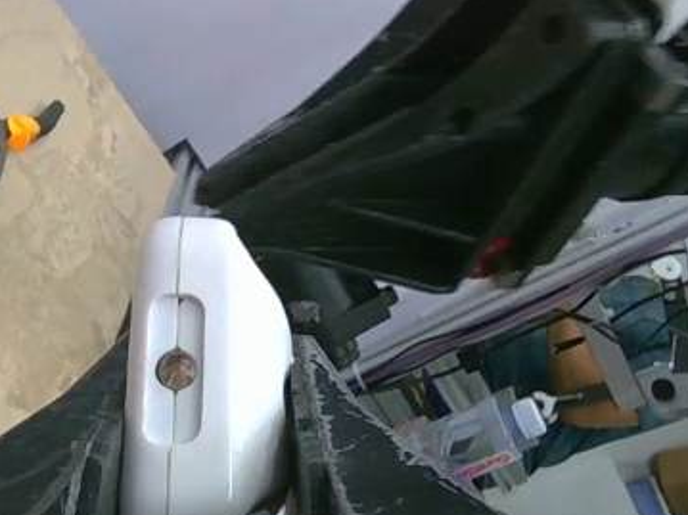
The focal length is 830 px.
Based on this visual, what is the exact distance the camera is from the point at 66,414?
0.101 metres

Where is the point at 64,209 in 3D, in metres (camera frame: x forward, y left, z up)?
(0.507, 0.178, 0.030)

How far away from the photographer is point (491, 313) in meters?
0.842

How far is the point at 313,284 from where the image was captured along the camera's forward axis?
18.76 inches

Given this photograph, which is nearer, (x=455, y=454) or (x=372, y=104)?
(x=372, y=104)

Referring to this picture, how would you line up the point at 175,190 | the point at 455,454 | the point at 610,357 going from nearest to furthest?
the point at 175,190
the point at 455,454
the point at 610,357

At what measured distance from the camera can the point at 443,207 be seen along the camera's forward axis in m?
0.248

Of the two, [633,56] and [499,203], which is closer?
[633,56]

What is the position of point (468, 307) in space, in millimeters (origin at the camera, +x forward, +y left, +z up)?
(854, -123, -49)

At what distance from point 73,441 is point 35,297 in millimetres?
367

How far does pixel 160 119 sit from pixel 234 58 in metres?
0.093

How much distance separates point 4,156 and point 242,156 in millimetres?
263

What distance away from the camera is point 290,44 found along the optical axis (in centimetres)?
73.8

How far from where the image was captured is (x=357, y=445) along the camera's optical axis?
0.097 metres

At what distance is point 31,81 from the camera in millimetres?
542

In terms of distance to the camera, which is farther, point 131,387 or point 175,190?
point 175,190

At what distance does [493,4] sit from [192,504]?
176mm

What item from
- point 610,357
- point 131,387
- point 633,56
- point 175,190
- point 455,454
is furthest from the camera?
point 610,357

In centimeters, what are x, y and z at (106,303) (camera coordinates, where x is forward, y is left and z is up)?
(50.3, 14.9, -2.8)

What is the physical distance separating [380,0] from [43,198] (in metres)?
0.372

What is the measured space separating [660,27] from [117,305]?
39.0cm

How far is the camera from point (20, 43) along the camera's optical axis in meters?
0.552

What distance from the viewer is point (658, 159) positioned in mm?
248
